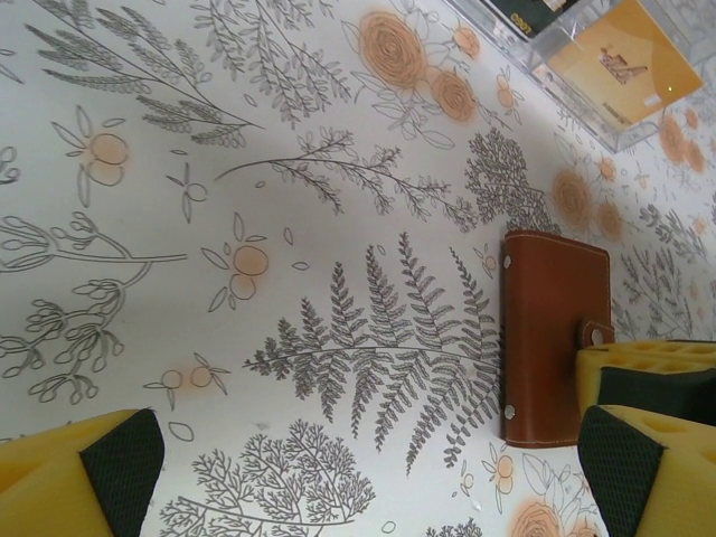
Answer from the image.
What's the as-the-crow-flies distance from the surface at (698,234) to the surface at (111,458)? roughly 443 millimeters
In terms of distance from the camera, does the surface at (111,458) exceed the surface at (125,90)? no
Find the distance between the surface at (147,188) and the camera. roughly 144 millimeters
